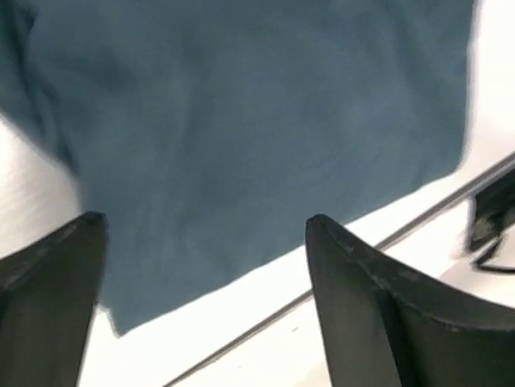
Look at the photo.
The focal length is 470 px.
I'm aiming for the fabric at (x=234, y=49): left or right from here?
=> Right
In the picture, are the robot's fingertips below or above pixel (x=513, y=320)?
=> Above
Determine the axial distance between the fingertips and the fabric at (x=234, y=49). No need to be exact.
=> Around 9cm
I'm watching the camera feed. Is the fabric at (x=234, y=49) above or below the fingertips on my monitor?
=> Above
